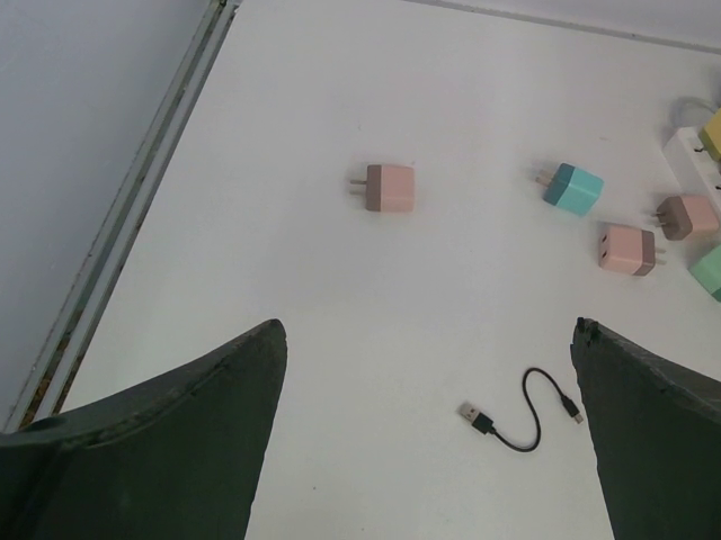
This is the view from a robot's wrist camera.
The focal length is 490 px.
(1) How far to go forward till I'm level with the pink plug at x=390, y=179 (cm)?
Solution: 28.0
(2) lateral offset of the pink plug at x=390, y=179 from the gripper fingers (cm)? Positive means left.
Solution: +3.9
